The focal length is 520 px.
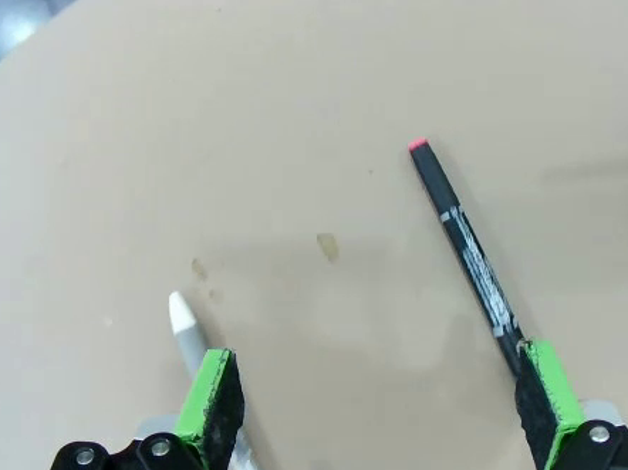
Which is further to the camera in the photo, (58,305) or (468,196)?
(58,305)

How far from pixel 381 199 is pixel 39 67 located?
0.199 m

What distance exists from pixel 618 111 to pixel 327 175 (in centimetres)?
13.6

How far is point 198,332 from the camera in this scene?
0.218 m

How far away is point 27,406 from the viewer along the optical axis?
0.776ft

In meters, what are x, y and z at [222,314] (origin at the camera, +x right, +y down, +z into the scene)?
(-0.040, 0.035, 0.222)

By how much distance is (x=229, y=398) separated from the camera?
5.43 inches

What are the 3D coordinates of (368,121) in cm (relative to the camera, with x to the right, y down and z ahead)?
(2.3, -4.9, 21.7)

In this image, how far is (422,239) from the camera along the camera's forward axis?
0.693 ft

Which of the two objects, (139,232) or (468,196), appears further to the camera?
(139,232)

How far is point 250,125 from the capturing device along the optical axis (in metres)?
0.225

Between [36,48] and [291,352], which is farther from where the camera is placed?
[36,48]

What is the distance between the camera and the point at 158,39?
9.28 inches

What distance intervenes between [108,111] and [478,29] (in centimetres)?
18.1

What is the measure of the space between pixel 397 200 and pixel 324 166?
0.112 ft

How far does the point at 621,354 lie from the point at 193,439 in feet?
0.596

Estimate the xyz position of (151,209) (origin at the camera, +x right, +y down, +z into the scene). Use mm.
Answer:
(-75, -11, 230)

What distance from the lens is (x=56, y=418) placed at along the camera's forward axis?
0.233m

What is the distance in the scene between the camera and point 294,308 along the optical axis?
0.714ft

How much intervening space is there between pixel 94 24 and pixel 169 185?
10.3 cm

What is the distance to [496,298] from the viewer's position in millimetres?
197
